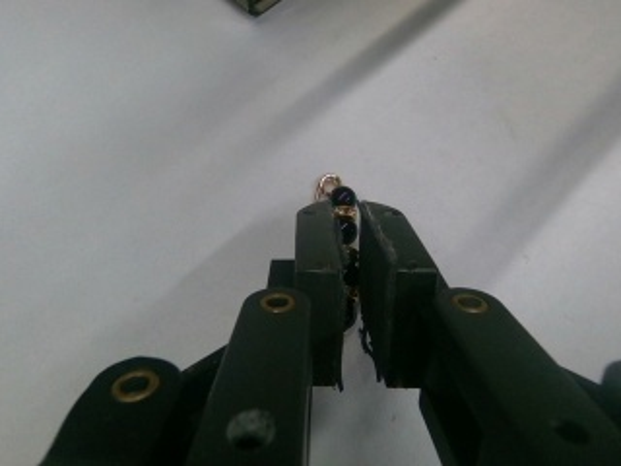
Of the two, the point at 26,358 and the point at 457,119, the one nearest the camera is the point at 26,358.
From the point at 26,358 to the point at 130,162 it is 2.3 inches.
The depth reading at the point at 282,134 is 5.0 inches.
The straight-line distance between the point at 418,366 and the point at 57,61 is 5.4 inches.
